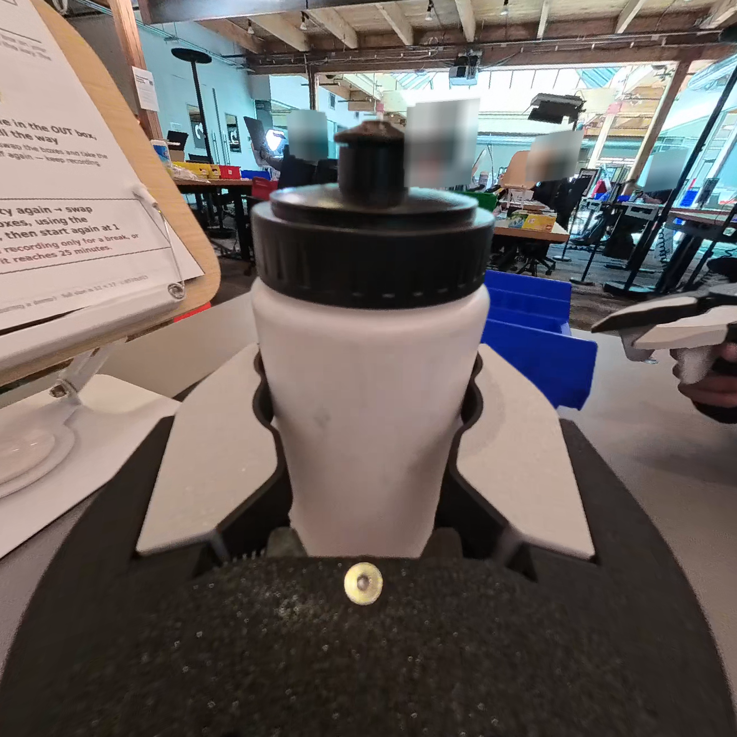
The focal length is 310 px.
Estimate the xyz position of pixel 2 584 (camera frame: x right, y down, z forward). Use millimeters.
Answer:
(-210, 124, 178)

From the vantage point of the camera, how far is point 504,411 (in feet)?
0.291

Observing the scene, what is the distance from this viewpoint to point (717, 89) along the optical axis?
453.4 cm

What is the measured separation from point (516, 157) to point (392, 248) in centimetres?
280.0

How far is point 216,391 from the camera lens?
96 millimetres

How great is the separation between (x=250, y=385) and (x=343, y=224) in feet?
0.195

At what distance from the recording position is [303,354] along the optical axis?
75mm

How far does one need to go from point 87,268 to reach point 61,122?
4.15 inches

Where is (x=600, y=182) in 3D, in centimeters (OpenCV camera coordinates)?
(363.1, -292.1, 484.6)

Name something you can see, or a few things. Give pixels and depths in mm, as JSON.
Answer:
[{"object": "black ribbed screw lid", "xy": [372, 255], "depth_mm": 61}, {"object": "white plastic bottle", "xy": [370, 399], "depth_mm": 78}]

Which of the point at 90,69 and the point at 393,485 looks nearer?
the point at 393,485

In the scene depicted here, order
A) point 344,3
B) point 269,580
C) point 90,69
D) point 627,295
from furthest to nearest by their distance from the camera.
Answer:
point 344,3
point 627,295
point 90,69
point 269,580

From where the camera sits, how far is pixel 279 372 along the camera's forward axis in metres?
0.084

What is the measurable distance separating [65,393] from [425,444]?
1.204ft

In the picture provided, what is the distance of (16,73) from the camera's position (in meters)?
0.193

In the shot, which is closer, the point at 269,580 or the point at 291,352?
the point at 269,580

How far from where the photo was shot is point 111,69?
4.388 metres

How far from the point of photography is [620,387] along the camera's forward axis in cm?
39.8
